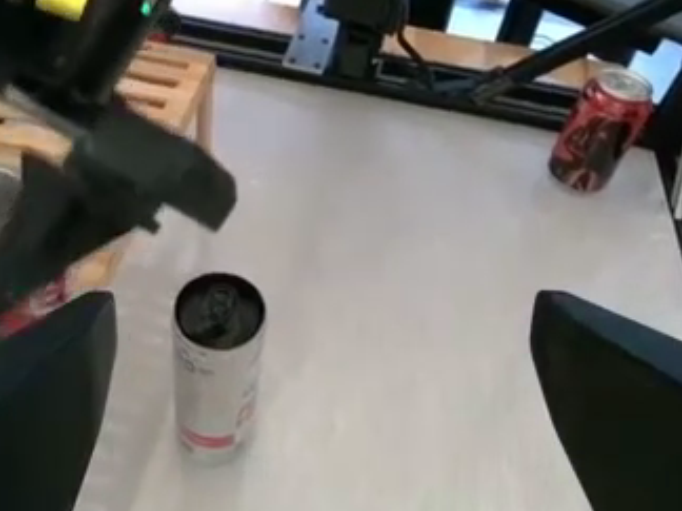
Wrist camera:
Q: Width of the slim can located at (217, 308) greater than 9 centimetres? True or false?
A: False
